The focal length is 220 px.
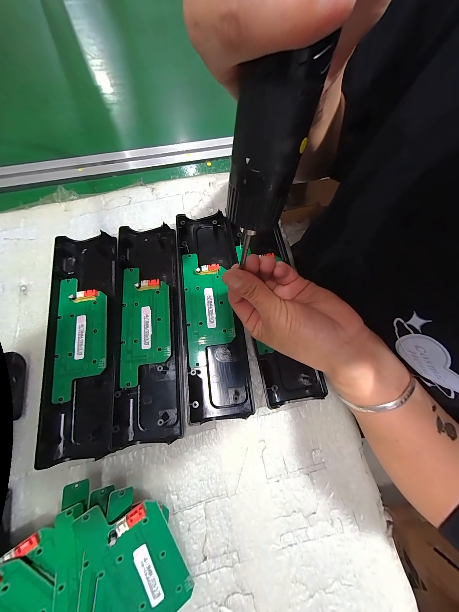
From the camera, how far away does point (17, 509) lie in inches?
8.07

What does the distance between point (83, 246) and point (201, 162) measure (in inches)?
8.54

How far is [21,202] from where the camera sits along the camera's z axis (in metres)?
0.312

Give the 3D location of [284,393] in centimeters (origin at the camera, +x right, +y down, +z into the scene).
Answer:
(6.0, 9.5, 23.5)

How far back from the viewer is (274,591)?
19.0cm

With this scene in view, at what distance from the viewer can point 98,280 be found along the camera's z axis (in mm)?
269

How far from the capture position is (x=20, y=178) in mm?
323

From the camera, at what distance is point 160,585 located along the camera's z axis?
18.0cm

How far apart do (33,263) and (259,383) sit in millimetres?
319

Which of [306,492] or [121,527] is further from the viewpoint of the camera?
[306,492]

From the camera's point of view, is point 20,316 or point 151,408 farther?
point 20,316

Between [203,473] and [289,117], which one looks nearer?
[289,117]

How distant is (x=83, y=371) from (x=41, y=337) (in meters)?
0.071

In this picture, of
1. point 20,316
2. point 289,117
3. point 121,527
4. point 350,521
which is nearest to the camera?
point 289,117

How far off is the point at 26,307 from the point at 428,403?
421mm

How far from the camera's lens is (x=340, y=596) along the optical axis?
189 millimetres

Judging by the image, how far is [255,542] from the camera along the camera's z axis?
0.656 feet

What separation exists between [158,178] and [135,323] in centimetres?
23.2

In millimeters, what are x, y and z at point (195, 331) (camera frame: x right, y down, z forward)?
(-38, 29, 245)

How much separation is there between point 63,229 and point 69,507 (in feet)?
0.999

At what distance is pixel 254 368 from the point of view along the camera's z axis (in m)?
0.246

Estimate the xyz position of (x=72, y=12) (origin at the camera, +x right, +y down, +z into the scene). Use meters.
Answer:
(-0.328, -0.611, 0.449)

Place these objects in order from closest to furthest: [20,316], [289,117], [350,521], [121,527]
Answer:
[289,117]
[121,527]
[350,521]
[20,316]
